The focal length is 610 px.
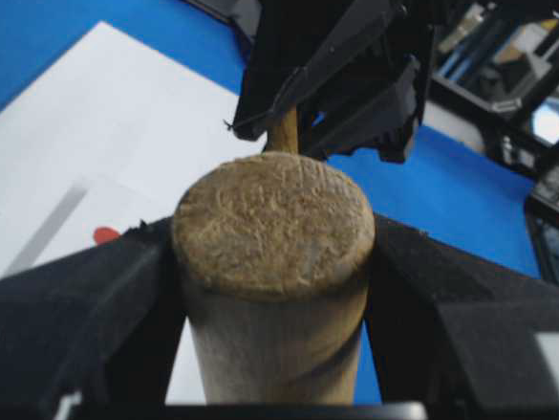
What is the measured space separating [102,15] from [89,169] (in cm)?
20.3

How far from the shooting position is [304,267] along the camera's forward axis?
0.378 ft

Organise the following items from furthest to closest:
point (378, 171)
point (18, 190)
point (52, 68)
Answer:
point (378, 171)
point (52, 68)
point (18, 190)

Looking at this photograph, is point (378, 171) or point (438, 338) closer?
point (438, 338)

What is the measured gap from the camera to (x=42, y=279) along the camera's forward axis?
0.103 metres

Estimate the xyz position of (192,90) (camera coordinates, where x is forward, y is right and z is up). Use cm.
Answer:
(54.3, -7.8, 10.7)

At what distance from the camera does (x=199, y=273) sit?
11.6 centimetres

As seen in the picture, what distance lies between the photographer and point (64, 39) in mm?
506

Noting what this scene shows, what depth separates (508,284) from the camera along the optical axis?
0.099 metres

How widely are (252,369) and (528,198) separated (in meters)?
0.642

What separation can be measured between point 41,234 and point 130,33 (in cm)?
26.0

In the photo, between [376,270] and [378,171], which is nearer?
[376,270]

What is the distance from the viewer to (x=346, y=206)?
0.128 metres

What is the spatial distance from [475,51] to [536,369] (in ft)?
5.976

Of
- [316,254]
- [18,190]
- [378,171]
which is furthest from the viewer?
[378,171]

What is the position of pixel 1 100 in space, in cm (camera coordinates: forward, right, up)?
(42.8, -19.8, 7.8)

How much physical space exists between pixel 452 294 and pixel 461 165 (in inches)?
23.99

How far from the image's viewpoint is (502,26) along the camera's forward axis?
1667mm

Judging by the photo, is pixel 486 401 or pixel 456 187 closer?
pixel 486 401

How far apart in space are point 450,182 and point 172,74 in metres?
0.313

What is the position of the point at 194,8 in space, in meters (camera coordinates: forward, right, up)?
(0.647, -0.091, 0.216)

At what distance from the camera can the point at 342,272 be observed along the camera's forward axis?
0.115m

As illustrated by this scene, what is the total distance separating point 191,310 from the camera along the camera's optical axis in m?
0.127
